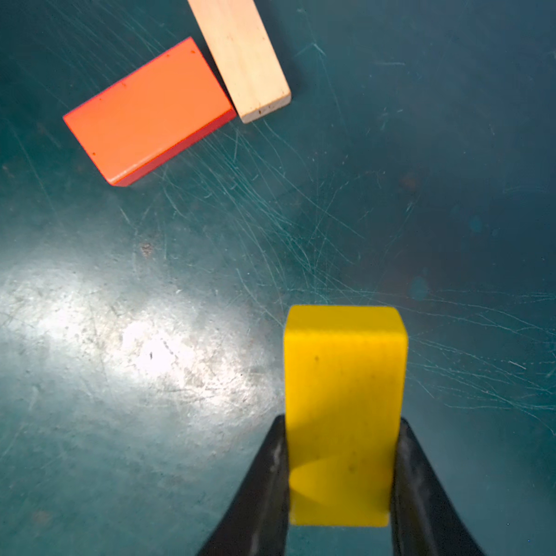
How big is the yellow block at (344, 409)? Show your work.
Actual size ≈ 5.7 cm
Edges: (342, 525), (346, 306)
Size in pixels = √((346 − 342)² + (525 − 306)²) = 219 px
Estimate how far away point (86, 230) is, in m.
0.145
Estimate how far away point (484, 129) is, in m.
0.169
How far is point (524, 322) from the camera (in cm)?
19.0
